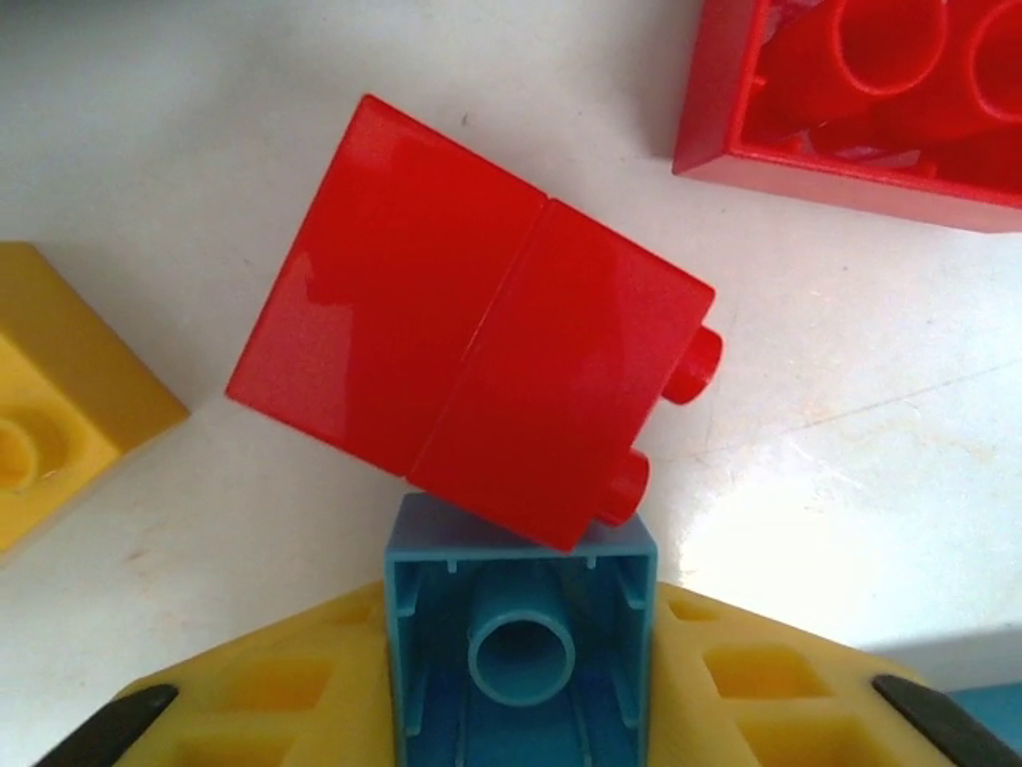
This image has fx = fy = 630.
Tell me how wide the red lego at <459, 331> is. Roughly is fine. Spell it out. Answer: Thirty-eight millimetres
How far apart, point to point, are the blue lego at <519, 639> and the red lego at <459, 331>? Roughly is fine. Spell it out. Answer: Forty-nine millimetres
